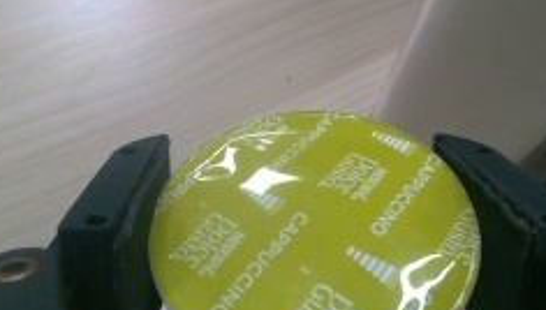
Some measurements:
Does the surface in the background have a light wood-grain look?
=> Yes, the surface has a light wood-grain look.
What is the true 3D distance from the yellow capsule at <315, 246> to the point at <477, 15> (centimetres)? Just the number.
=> 11.6
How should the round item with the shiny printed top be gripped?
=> Gently by its sides, without puncturing the top
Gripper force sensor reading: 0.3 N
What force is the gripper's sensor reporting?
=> The gripper's force sensor is reporting 0.3 N.
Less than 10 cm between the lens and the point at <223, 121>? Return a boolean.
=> False
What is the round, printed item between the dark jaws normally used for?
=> Making a cappuccino in a coffee machine
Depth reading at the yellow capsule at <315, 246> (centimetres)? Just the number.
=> 7.4
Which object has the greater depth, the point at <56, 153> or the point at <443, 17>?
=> point at <56, 153>
